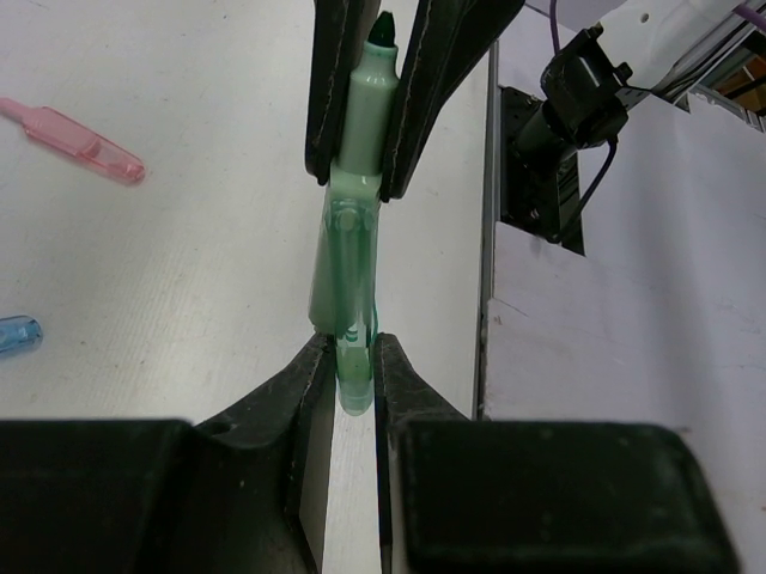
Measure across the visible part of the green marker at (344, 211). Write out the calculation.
Actual size ~ 1.2 cm
Opposite edges: (323, 210), (378, 214)
Size in the image = sqrt((378 - 323)**2 + (214 - 210)**2) = 55 px
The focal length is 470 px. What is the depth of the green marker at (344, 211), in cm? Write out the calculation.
Distance = focal length * actual size / size in the image = 470 * 1.2 / 55 = 10.3 cm
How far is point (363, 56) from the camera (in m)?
0.09
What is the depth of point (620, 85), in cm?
39.5
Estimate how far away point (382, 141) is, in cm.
10.1
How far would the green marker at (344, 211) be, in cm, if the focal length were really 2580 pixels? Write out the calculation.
Distance = focal length * actual size / size in the image = 2580 * 1.2 / 55 = 56.3 cm
